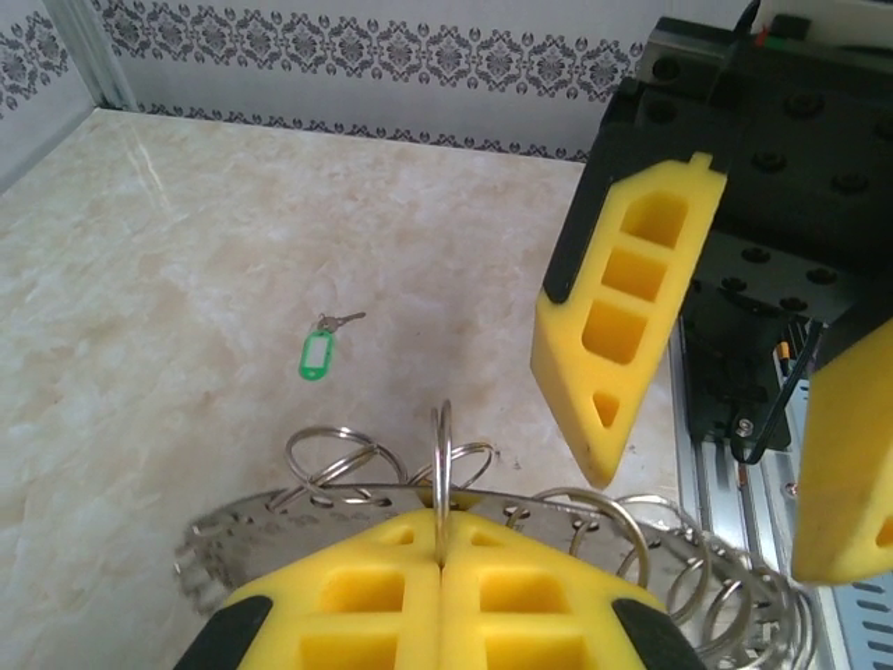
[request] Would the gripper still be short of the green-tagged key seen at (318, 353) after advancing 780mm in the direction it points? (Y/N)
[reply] N
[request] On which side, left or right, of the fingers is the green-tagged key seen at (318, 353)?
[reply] Going by the photo, left.
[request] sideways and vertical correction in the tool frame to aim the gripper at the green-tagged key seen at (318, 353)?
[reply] It's 102mm left and 140mm down.
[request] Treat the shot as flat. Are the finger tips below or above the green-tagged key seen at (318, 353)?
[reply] The finger tips appear below the green-tagged key seen at (318, 353) in the shot.
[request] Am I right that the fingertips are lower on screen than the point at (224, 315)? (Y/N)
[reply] Y.
